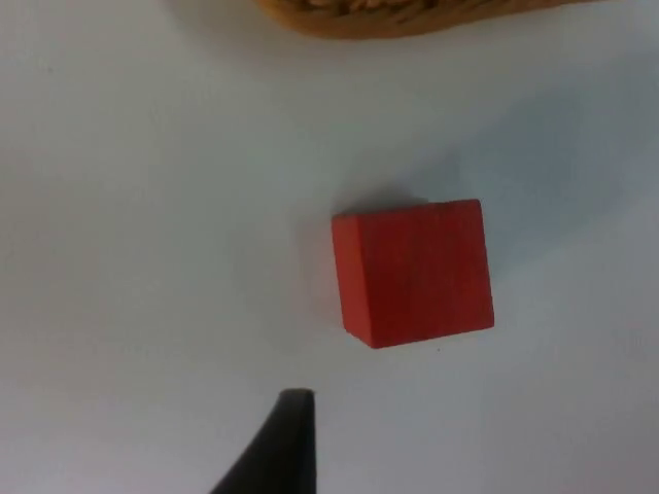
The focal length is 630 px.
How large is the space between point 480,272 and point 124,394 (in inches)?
5.91

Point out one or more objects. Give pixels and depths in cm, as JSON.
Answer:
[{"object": "red cube", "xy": [414, 272], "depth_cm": 23.1}]

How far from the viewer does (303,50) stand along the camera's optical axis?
0.270 m

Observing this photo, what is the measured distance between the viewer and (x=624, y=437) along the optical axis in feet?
0.992

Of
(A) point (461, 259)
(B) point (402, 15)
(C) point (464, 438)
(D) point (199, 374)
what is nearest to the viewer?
(B) point (402, 15)

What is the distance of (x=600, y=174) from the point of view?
298 mm

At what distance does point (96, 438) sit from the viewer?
256 mm

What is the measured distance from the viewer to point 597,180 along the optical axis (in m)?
0.298

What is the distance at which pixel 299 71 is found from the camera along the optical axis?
27.0 centimetres

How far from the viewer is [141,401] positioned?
0.850ft

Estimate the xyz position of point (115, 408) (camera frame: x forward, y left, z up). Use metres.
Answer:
(0.257, 0.088, -0.060)

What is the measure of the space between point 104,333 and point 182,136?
0.283 feet

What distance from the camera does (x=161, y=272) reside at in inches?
10.23

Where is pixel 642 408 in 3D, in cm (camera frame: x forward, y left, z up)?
(30.4, -14.7, -7.1)

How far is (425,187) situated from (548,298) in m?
0.078

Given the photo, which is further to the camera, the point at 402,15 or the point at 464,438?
the point at 464,438

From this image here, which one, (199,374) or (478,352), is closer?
(199,374)

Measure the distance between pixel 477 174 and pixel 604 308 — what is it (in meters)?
0.089
